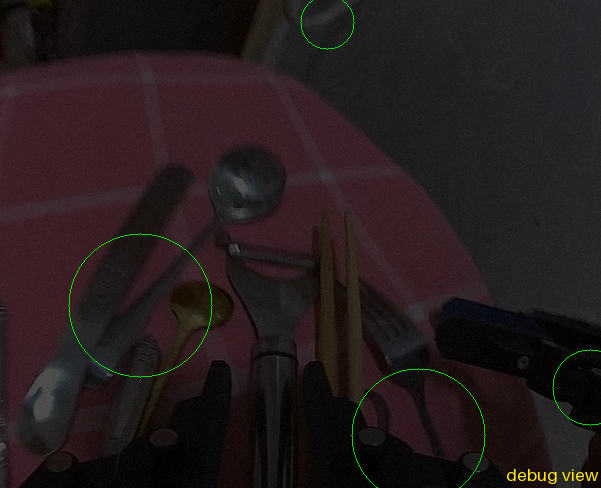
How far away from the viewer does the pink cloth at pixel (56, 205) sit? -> I'd say 0.147 m.
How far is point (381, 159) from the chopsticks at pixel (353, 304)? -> They're about 0.158 m apart.
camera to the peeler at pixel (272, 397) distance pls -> I'd estimate 0.118 m.
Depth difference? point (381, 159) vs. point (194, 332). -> 0.130 m more distance.
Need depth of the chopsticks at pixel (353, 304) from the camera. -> It's 0.152 m away.
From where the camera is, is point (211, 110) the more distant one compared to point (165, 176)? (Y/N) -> Y
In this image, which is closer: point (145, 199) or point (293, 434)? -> I'd say point (293, 434).
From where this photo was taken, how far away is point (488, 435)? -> Point (488, 435) sits about 0.153 m away.
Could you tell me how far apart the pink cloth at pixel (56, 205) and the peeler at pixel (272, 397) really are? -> It comes to 0.142 m.
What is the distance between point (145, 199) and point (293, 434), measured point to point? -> They're about 0.135 m apart.
